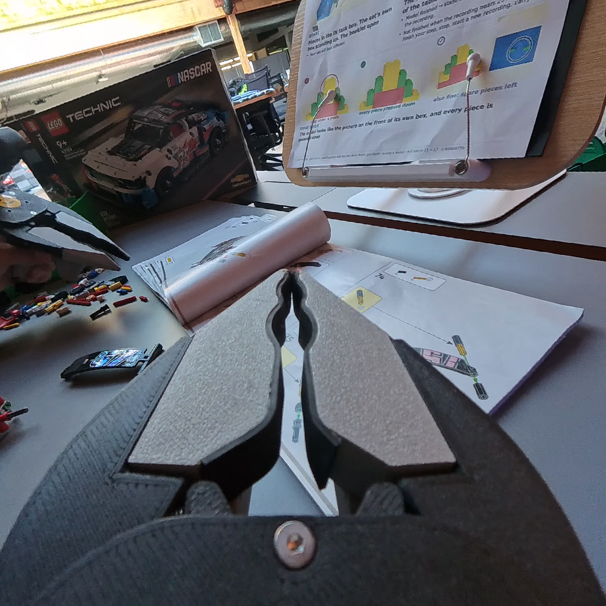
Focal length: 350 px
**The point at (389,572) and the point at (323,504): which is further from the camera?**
the point at (323,504)

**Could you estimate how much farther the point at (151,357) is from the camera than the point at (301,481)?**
5.2in

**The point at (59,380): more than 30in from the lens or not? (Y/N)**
N

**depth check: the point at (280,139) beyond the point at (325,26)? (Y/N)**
Y

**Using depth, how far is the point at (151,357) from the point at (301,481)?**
7.7in

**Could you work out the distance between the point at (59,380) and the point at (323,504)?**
11.8in

